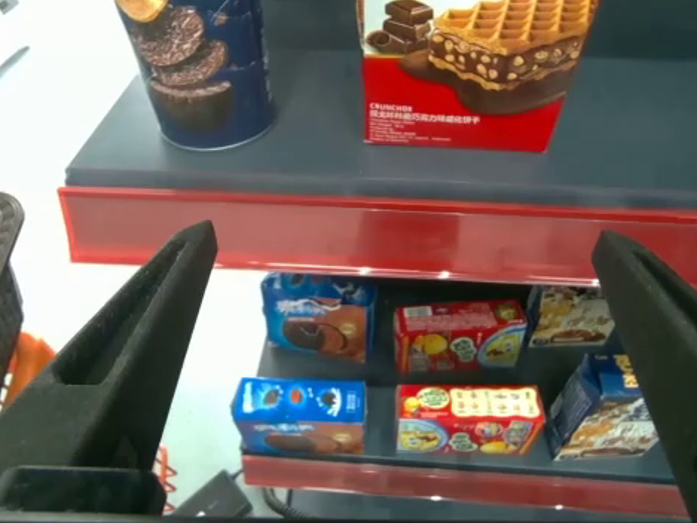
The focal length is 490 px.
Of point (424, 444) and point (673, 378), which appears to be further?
point (424, 444)

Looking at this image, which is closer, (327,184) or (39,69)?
(327,184)

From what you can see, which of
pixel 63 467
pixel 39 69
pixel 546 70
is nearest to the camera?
pixel 63 467

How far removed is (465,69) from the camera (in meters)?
0.227

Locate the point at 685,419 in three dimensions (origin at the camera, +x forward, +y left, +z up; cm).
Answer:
(8.7, -6.3, -2.9)

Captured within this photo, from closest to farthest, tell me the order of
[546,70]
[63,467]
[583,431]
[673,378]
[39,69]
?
1. [63,467]
2. [673,378]
3. [546,70]
4. [583,431]
5. [39,69]

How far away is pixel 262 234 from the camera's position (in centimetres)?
25.3

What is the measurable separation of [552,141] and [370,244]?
11.3 cm

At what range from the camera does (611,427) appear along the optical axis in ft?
1.542

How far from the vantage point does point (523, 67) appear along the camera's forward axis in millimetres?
223

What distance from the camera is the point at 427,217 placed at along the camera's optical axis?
0.240m

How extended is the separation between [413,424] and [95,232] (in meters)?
0.363

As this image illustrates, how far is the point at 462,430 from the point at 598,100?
1.147 feet

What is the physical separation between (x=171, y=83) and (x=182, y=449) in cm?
104.8

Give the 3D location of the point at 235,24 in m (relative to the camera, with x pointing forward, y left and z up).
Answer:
(0.228, 0.052, 0.110)

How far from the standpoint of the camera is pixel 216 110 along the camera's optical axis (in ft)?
0.828

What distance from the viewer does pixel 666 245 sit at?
0.231 m

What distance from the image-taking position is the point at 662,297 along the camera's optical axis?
9.6 cm

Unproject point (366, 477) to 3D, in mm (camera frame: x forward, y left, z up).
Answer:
(551, -21, -247)

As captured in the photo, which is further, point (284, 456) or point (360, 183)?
point (284, 456)

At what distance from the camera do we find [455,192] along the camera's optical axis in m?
0.241

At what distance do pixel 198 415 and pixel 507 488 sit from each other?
83.0cm

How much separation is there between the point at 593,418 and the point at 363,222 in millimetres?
358
